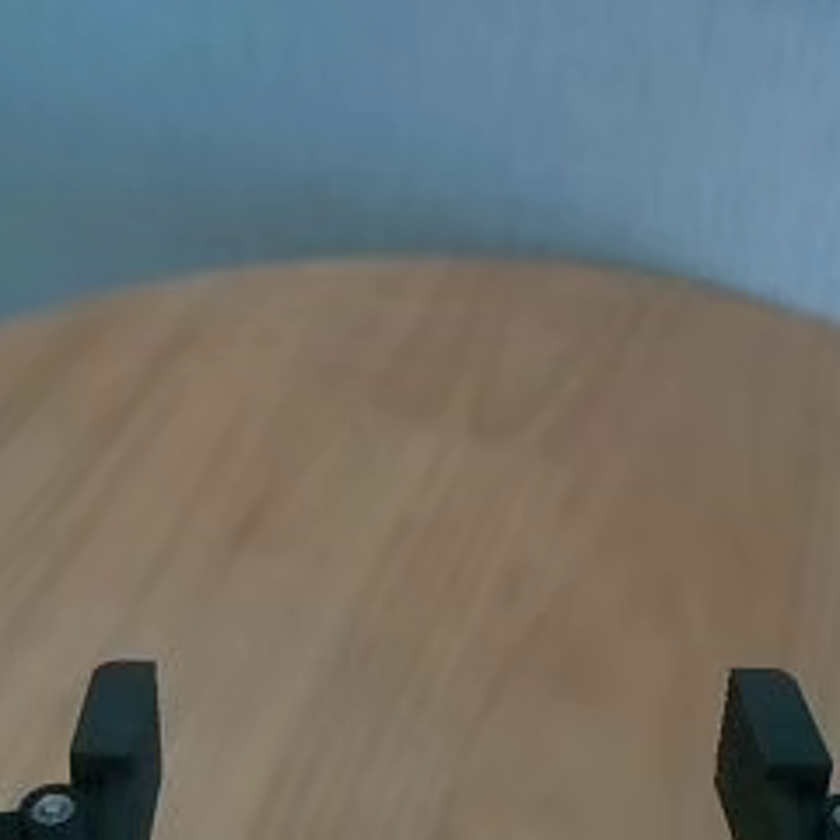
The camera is 31.7 centimetres above the table.
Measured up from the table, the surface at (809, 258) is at 2.3 centimetres.
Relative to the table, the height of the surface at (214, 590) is 0.0 centimetres.
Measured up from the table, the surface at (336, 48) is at 4.8 centimetres.
